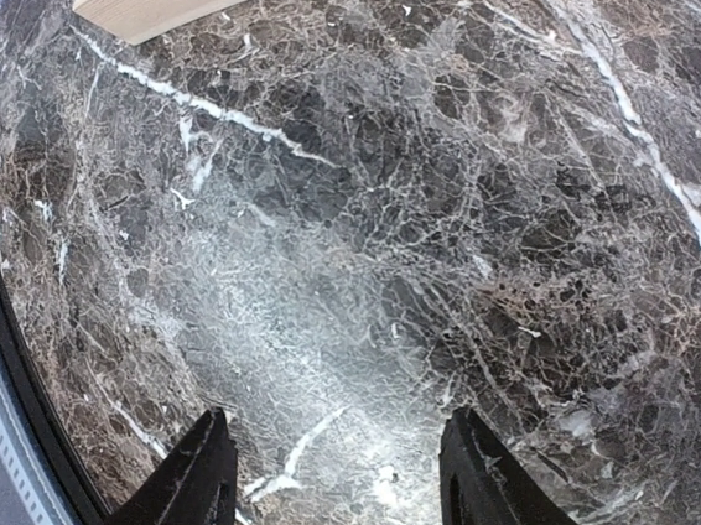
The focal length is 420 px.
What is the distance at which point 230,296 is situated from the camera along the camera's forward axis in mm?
182

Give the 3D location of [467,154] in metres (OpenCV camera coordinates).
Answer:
(0.044, -0.041, 0.152)

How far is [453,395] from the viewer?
0.15 m

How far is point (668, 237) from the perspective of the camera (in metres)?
0.12

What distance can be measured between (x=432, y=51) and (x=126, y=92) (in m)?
0.18

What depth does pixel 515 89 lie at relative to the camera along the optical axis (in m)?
0.15

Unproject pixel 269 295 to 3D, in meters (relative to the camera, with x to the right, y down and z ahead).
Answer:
(-0.034, 0.014, 0.176)

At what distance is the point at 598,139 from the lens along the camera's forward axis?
0.14 m

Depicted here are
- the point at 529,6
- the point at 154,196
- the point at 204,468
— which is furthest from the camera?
the point at 154,196

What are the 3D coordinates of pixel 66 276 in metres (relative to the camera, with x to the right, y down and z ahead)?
(-0.179, 0.009, 0.226)

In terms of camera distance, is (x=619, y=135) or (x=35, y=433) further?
(x=35, y=433)

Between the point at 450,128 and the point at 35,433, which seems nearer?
the point at 450,128

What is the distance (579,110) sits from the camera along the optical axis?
13.8 centimetres

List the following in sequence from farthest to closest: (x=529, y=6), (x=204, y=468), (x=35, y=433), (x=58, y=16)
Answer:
1. (x=58, y=16)
2. (x=35, y=433)
3. (x=529, y=6)
4. (x=204, y=468)

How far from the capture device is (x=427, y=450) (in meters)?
0.15

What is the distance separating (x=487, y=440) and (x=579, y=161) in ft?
0.39

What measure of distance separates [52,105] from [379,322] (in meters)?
0.29

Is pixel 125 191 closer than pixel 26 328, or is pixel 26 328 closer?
pixel 125 191

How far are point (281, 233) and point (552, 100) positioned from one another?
4.80 inches

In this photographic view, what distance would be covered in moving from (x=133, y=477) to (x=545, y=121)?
0.27 metres

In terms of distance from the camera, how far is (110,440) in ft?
0.68

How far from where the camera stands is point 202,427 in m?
0.06

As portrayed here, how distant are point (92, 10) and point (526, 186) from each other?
23.6 cm
